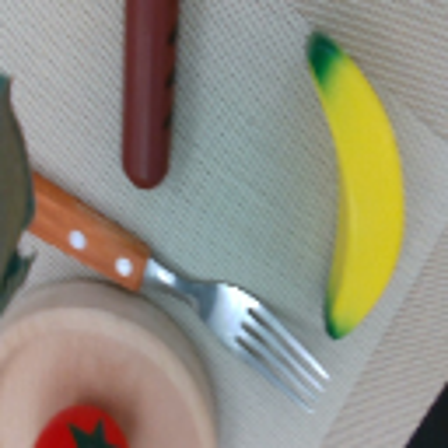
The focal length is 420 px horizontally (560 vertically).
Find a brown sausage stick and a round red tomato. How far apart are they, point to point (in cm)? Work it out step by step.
Brown sausage stick: pixel (148, 89), depth ≈ 16.1 cm
Round red tomato: pixel (82, 428), depth ≈ 18.4 cm
Offset across the image ≈ 10.8 cm
Depth offset = 18.4 - 16.1 = 2.3 cm
Distance = √(offset across the image² + depth offset²) = √(10.8² + 2.3²) = 11.0 cm
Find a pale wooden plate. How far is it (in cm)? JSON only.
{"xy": [106, 358], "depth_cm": 19.2}
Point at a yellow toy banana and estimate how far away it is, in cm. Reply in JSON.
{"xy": [362, 183], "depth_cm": 16.5}
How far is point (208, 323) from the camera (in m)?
0.198
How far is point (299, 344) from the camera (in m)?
0.201
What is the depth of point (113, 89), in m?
0.177
